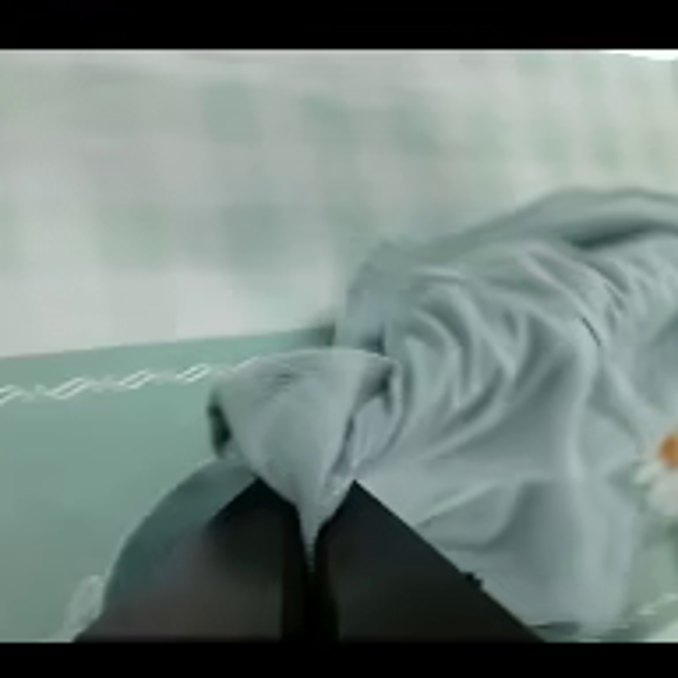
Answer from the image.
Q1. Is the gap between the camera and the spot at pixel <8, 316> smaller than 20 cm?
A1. no

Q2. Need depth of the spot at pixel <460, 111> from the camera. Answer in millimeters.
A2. ~641 mm

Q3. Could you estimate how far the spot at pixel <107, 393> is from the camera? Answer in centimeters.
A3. ~42.1 cm

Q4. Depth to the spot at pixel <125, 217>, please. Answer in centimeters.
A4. ~45.1 cm

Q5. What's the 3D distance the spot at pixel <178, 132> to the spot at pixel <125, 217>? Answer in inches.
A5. ~2.6 in

